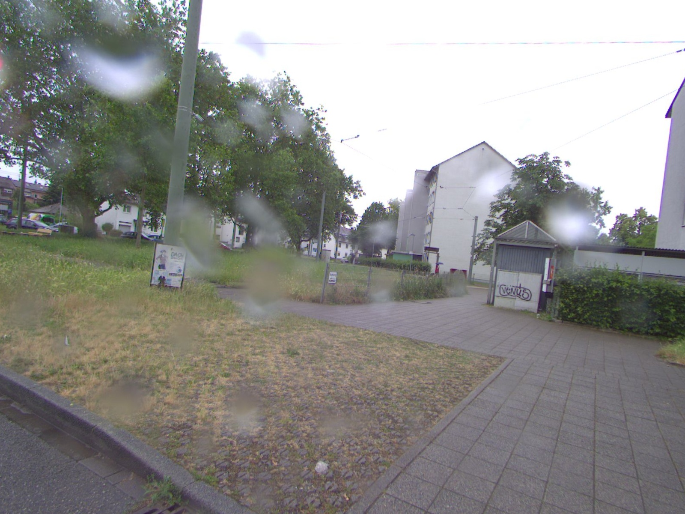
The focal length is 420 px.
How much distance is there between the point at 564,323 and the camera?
12198 mm

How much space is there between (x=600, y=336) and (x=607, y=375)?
16.5 ft

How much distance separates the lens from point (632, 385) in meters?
5.96

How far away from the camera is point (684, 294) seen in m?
10.8

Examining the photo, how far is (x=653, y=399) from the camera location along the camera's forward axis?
5.45m

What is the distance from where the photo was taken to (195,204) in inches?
1454

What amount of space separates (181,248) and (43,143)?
33.3 meters

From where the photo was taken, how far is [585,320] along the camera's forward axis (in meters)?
12.0

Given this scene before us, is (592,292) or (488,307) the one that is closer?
(592,292)

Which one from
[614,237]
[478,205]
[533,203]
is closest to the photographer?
[533,203]

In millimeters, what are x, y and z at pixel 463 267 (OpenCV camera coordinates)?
(15626, 1388, 54273)

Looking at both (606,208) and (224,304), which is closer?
(224,304)

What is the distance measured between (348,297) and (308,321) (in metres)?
4.48

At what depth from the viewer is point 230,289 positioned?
42.8ft

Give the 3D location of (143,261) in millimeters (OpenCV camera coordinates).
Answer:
(-7655, 157, 16521)

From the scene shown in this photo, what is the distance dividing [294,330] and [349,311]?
11.2 feet

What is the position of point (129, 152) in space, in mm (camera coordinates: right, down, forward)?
(-10986, -5168, 22324)

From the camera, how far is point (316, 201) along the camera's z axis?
44049mm

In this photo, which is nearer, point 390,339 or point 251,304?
point 390,339

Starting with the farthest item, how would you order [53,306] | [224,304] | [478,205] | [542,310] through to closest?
[478,205] > [542,310] > [224,304] > [53,306]

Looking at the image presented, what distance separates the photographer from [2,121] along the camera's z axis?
3077 centimetres

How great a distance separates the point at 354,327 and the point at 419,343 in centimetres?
150

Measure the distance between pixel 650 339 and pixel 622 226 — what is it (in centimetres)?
6920
